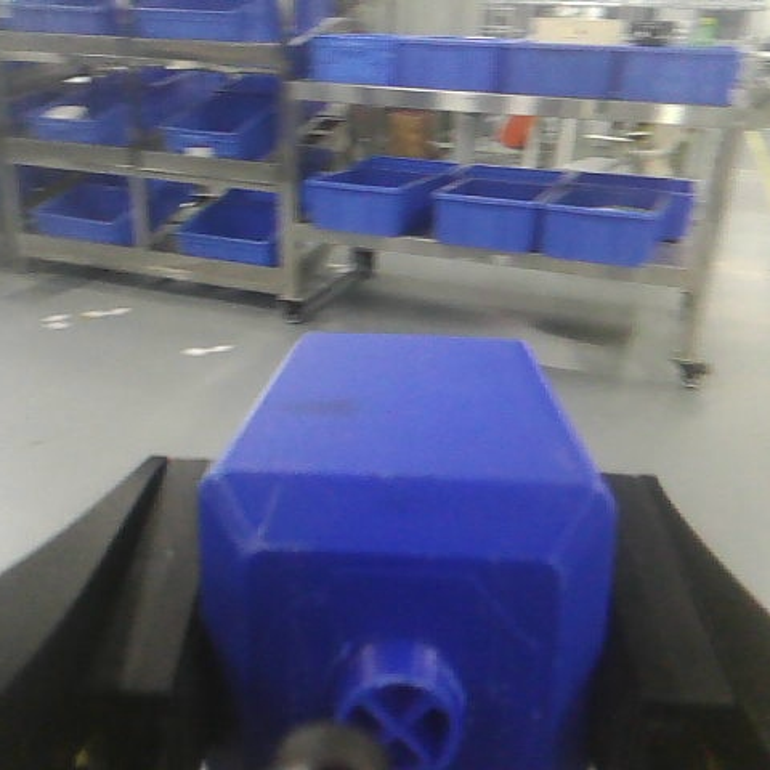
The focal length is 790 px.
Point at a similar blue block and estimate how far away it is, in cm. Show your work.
Location: (406, 528)
Edges: (201, 548), (612, 557)
Size in pixels = √((612 - 201)² + (557 - 548)²) = 411 px
True size ≈ 4.4 cm
Depth = focal length × true size / size in pixels = 790 × 4.4 / 411 = 8.5 cm
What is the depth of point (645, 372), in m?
2.66
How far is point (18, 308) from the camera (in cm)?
328.3
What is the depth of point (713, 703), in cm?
7.2
